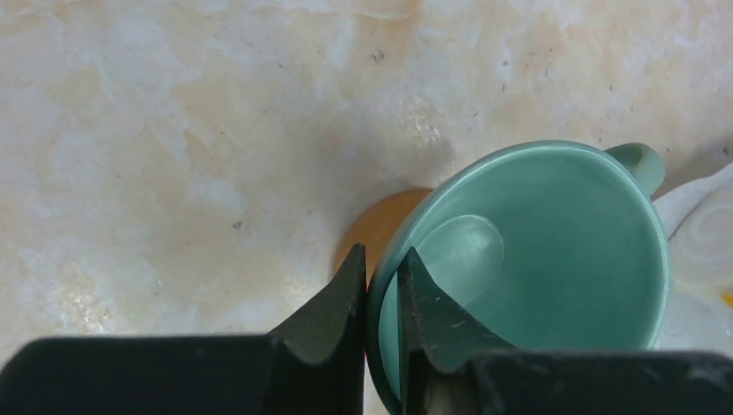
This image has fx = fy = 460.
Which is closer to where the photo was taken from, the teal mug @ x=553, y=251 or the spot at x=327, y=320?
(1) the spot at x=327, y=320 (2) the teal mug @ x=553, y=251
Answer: 1
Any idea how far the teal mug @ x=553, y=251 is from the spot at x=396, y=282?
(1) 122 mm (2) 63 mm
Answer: 2
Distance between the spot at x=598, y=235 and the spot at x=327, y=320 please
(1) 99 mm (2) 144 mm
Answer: 1
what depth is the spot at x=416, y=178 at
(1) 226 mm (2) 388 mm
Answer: 1
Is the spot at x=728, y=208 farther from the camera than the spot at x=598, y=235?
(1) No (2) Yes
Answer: 2
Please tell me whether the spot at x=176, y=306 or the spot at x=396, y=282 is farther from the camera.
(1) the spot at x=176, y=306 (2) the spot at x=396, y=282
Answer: 1
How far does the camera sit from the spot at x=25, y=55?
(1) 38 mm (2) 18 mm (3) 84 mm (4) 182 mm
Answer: 4
